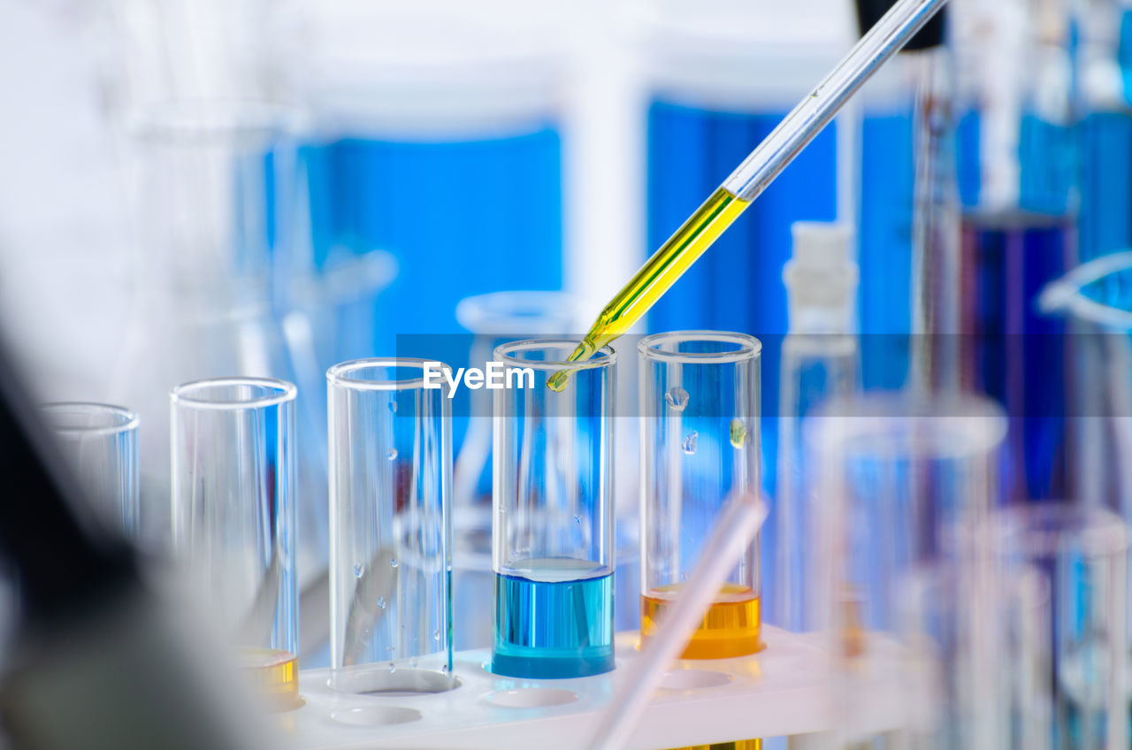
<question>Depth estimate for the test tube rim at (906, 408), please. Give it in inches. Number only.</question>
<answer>10.8</answer>
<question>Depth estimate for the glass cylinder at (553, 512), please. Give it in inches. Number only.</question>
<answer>11.0</answer>
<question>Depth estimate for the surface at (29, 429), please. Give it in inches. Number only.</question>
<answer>6.8</answer>
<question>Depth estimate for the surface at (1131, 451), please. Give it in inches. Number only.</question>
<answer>12.9</answer>
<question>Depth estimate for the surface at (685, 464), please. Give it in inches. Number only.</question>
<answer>11.0</answer>
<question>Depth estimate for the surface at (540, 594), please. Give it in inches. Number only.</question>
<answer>10.8</answer>
